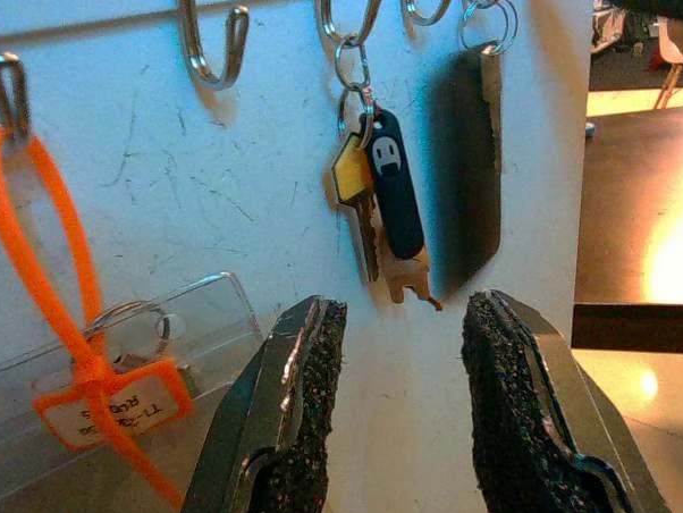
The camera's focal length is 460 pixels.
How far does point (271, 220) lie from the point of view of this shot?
11.8cm
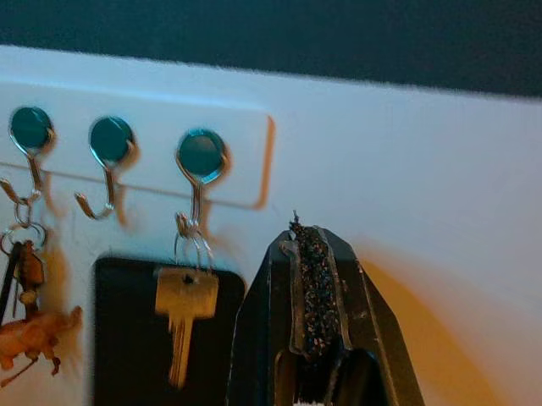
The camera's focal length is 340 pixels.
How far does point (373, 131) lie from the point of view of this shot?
12.7cm
